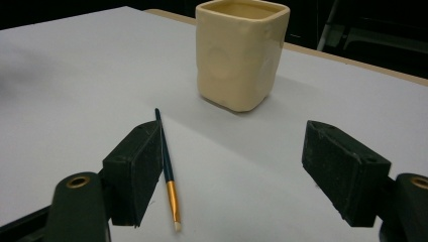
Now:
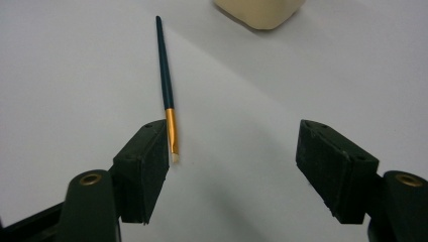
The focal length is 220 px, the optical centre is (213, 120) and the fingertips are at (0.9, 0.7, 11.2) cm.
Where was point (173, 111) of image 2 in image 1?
[173, 183]
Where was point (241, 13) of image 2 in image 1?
[224, 100]
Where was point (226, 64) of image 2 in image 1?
[216, 140]
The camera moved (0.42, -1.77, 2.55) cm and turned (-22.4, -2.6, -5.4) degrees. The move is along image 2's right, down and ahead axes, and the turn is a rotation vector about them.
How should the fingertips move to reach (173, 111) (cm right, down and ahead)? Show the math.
In image 1: (173, 183)
Lens distortion: small
Without the rotation = (173, 183) rotated by (22.4, 2.6, 5.4) degrees = (183, 92)
Parallax in y = 92 - 111 = -19 px
Pixels from centre = 92 - 120 = -28 px
Depth = (focal length * move down - pixels from centre * move ahead) / parallax = (220 * (-1.77) - (-28) * 2.55) / (-19) = (-389.4 - (-71.4)) / (-19) = -318 / (-19) = 16.7 cm
Right of the camera = (x - centre x) * depth / focal length = (173 - 213) * 16.7 / 220 = -3.0 cm
Down from the camera = (y - centre y) * depth / focal length = (111 - 120) * 16.7 / 220 = -0.7 cm
Offset = (right, down, depth) - fingertips = (-3.0, -0.7, 16.7) - (0.9, 0.7, 11.2) = (-3.9, -1.4, 5.5) cm
Would closing now pinch that exact spot? no
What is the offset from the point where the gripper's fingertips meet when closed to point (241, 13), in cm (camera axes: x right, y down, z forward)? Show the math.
In image 1: (224, 100)
Lens distortion: small
Without the rotation = (224, 100) rotated by (22.4, 2.6, 5.4) degrees = (243, 7)
Parallax in y = 7 - 13 = -6 px, too small to triangulate
Estimated depth: about 20.9 cm
Right of the camera = (x - centre x) * depth / focal length = (241 - 213) * 20.9 / 220 = 2.7 cm
Down from the camera = (y - centre y) * depth / focal length = (13 - 120) * 20.9 / 220 = -10.2 cm
Offset = (right, down, depth) - fingertips = (2.7, -10.2, 20.9) - (0.9, 0.7, 11.2) = (1.8, -10.9, 9.7) cm
Would closing now pinch that exact spot? no
